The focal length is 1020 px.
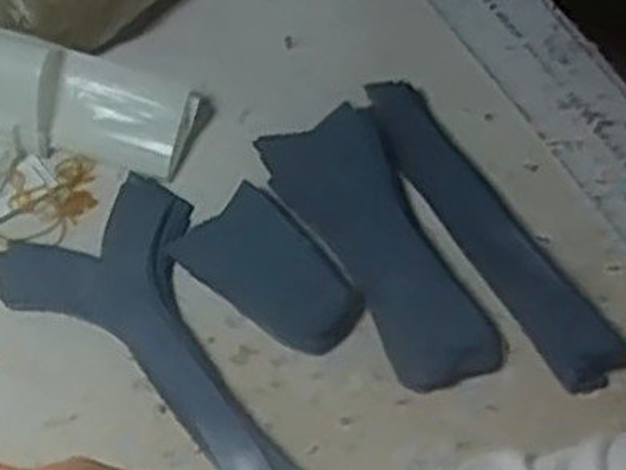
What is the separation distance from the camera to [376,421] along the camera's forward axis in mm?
516

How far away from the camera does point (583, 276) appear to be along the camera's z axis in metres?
0.568

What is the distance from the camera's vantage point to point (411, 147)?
586mm

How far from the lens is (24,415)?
20.00 inches

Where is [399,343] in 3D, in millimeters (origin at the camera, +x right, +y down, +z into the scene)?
(45, 56, 535)

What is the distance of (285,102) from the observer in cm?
61.0

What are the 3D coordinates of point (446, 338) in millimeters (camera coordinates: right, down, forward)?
(68, 53, 530)

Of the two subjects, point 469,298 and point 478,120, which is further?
point 478,120

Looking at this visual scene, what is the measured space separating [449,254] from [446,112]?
93 mm

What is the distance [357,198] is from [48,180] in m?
0.175

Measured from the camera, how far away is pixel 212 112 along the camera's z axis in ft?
2.014

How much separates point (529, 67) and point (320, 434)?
0.270m

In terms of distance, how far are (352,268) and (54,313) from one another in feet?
0.529

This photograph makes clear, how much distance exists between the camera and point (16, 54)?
557 millimetres

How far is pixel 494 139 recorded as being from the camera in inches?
23.85

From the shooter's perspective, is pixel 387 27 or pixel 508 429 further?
pixel 387 27

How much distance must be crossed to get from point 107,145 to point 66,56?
0.056 metres

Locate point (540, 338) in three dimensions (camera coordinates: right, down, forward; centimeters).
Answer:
(11.8, 5.4, 54.2)

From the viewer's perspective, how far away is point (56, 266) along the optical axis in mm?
539

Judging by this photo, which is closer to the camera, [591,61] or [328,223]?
[328,223]

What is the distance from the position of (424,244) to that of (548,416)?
10.8 cm
